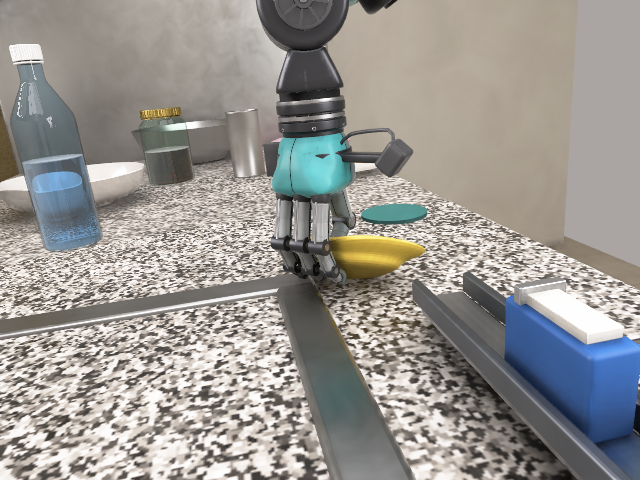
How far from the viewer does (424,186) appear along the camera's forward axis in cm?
277.7

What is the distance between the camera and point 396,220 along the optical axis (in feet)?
2.115

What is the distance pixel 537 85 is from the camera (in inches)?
107.90

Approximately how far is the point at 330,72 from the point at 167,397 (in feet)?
0.876

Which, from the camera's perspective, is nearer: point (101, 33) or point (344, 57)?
point (101, 33)

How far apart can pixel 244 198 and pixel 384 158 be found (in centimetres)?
52.4

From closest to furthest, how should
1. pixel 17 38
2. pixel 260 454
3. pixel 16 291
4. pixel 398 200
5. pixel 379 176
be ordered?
pixel 260 454, pixel 16 291, pixel 398 200, pixel 379 176, pixel 17 38

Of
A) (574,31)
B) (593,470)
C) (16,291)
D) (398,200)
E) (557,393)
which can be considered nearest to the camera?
(593,470)

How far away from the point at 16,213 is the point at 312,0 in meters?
0.814

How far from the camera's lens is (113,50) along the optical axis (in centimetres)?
146.3

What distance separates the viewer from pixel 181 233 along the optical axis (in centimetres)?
69.9

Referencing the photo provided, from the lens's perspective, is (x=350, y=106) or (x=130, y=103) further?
(x=350, y=106)

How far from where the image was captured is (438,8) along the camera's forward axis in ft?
8.270

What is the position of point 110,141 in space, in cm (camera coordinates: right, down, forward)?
(-64.3, -30.2, 153.1)

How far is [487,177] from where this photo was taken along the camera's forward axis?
9.309 ft

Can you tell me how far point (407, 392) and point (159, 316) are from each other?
0.789ft

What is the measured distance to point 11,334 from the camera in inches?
16.84

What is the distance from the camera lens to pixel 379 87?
257.4 cm

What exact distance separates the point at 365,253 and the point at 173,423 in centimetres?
20.9

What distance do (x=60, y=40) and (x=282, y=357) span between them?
1.447m

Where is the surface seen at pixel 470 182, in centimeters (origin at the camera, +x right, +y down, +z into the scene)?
(85.2, -32.5, 282.5)

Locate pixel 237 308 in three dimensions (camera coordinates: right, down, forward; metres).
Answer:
(-0.073, 0.061, 0.443)

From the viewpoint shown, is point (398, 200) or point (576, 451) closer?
point (576, 451)
